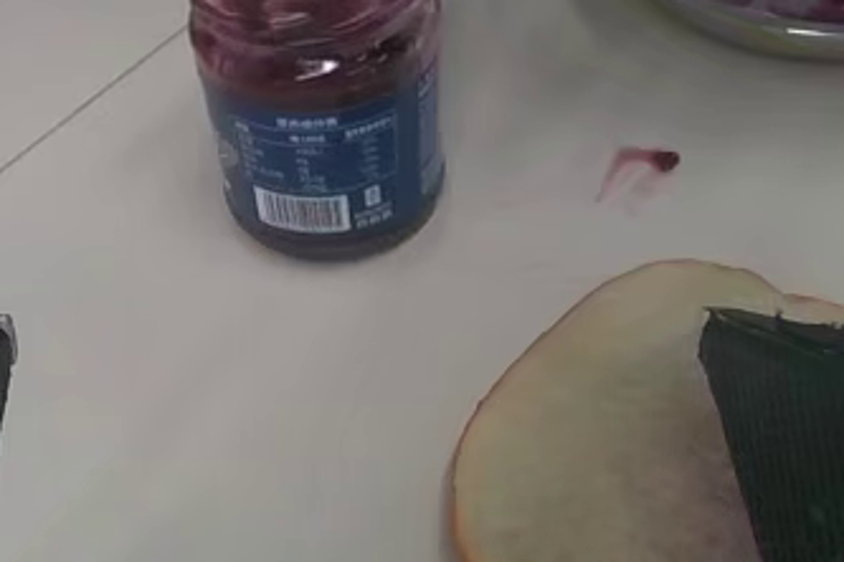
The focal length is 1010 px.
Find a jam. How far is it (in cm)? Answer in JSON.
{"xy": [318, 62], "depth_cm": 20.7}
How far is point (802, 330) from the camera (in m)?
0.086
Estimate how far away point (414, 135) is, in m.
0.231
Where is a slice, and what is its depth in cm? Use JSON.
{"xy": [599, 520], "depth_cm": 18.7}
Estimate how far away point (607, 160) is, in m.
0.267
